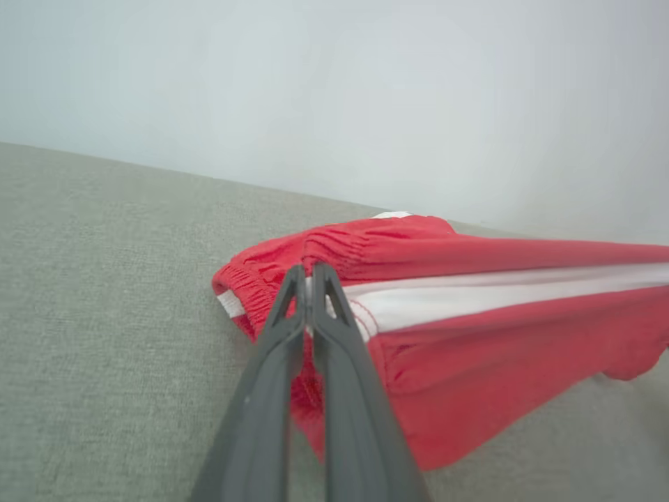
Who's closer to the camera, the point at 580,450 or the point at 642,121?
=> the point at 580,450
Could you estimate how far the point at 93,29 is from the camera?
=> 40.9 centimetres
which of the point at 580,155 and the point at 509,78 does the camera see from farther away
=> the point at 580,155
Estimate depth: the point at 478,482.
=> 18.7 centimetres
